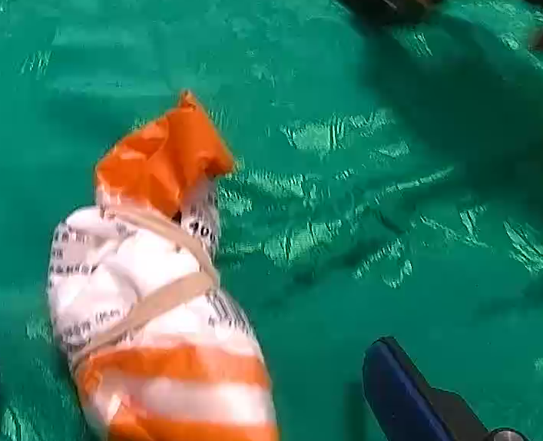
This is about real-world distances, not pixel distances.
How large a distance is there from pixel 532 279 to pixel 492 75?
0.391ft

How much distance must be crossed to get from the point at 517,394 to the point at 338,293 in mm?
72

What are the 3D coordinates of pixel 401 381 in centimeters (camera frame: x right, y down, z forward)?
(3.0, 3.5, 9.8)

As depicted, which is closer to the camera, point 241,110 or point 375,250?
point 375,250

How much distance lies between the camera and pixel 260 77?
0.19 meters

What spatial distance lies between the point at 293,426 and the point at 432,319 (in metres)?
0.06

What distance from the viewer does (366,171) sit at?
0.17 m

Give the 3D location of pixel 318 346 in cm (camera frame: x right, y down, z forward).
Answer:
(1.4, 3.6, 13.1)

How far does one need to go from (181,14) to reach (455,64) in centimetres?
14.0

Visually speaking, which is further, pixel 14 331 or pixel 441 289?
pixel 441 289

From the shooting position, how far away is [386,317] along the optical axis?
0.14 metres

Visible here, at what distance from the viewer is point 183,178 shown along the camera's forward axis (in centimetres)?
11.4

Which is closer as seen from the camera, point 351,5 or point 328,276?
point 328,276

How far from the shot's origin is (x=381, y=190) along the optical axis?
16.5 cm

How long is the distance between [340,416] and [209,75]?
136 millimetres

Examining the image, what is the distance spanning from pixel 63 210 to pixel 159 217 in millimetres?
51

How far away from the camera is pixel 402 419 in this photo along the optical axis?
95 millimetres

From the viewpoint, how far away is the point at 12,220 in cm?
13.5

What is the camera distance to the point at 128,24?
196 mm

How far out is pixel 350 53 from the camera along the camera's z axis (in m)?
0.21

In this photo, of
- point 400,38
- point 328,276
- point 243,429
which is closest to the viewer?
point 243,429

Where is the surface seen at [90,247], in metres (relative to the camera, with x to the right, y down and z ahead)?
(-0.041, 0.006, 0.100)

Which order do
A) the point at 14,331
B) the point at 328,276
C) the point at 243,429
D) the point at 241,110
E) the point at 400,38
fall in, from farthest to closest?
the point at 400,38 → the point at 241,110 → the point at 328,276 → the point at 14,331 → the point at 243,429
